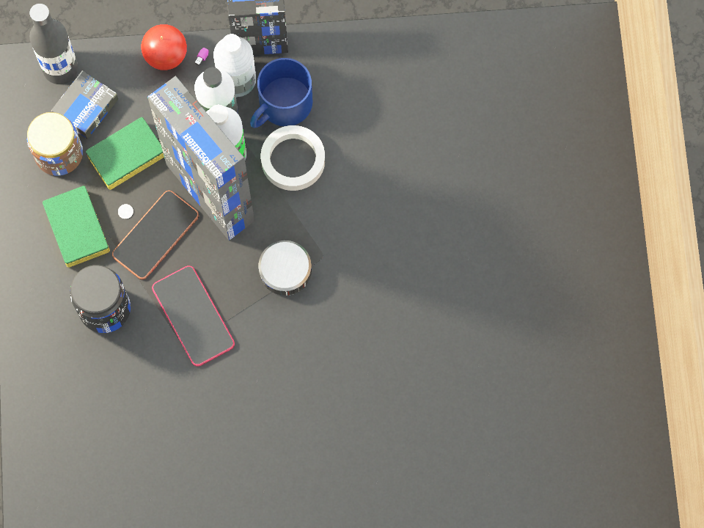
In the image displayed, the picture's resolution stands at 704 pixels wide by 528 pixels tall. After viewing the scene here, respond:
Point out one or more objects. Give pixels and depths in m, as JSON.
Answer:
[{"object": "sponge", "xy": [75, 226], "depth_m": 3.212}, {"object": "jar", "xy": [54, 144], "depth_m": 3.178}]

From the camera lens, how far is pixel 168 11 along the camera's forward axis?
13.743ft

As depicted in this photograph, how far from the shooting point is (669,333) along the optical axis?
307.3cm

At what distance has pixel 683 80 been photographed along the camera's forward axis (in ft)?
13.596

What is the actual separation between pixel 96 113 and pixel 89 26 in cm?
95.8

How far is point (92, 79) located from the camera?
328.1cm

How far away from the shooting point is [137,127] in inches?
128.27

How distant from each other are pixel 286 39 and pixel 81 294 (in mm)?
554

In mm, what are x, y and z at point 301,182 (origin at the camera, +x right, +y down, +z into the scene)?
(-83, -133, 3236)

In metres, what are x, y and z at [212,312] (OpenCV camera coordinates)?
(-0.225, 0.077, 3.192)

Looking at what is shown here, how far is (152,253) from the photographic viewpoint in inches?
126.73

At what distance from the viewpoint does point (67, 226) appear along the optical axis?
321.2 cm

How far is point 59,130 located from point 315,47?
45.8 centimetres

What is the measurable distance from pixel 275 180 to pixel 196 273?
200 millimetres

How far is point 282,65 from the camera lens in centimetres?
325.7
